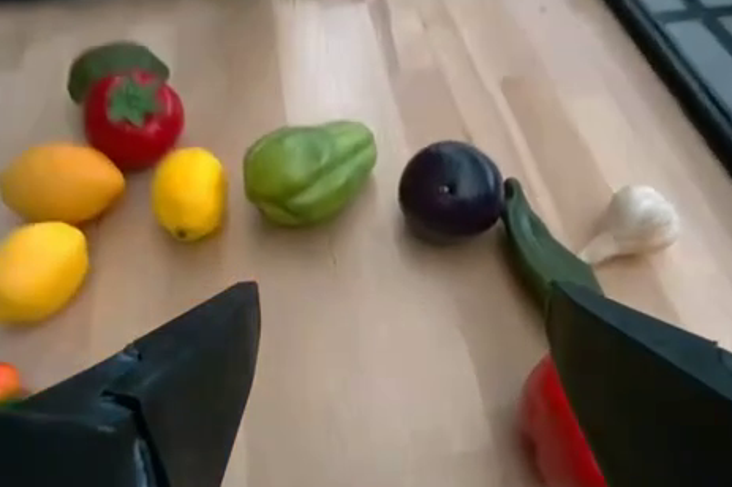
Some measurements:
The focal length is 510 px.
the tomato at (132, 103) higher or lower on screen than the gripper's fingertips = higher
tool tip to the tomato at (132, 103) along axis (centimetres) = 26.9
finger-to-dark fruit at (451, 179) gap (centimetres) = 22.8
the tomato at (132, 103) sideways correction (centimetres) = left 16.5
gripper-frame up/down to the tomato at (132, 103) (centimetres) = up 1.3
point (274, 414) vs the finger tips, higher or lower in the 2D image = lower
